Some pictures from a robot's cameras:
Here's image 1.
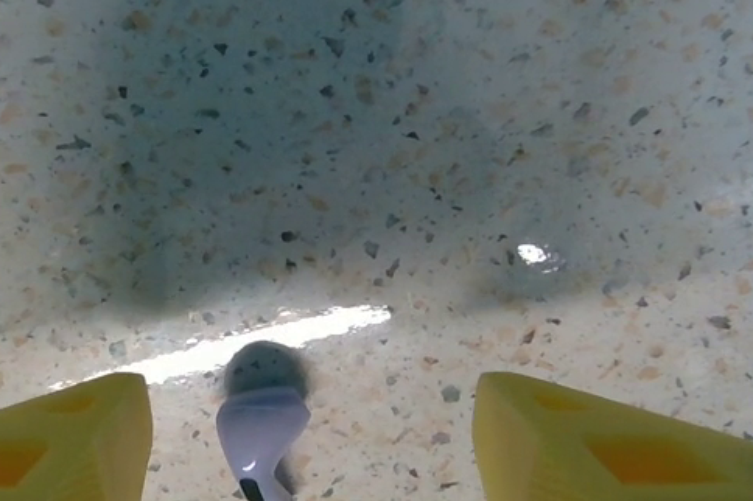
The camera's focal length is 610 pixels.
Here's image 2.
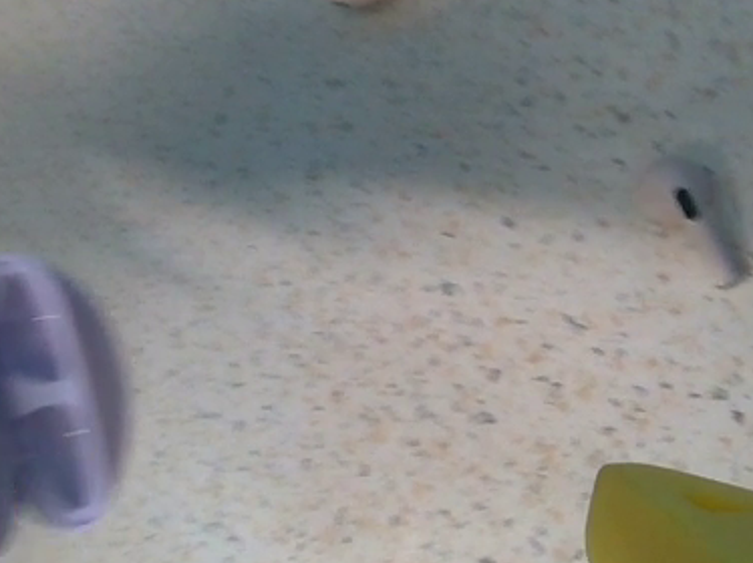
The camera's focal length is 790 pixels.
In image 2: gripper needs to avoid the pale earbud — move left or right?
Left
